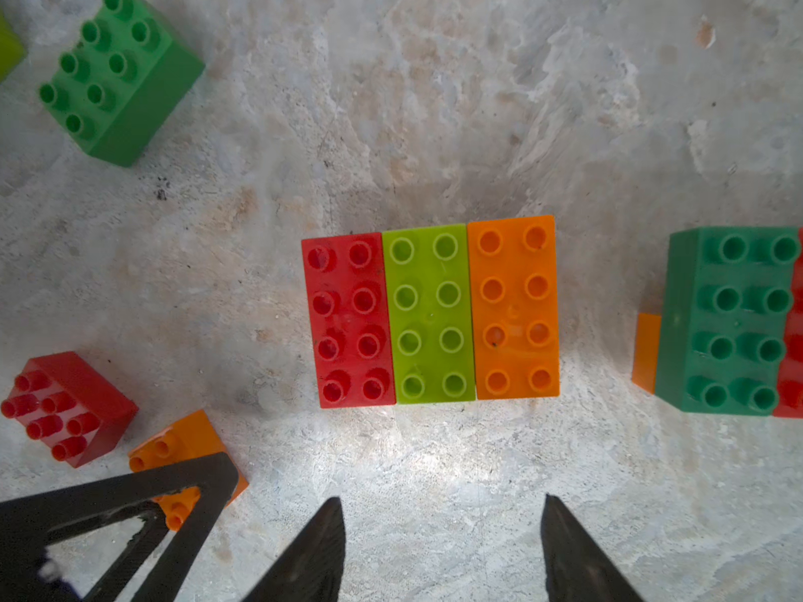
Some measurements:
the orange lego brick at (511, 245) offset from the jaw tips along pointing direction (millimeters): 59
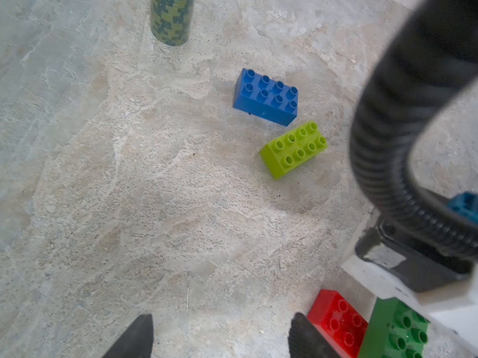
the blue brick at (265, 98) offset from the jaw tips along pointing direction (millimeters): 169
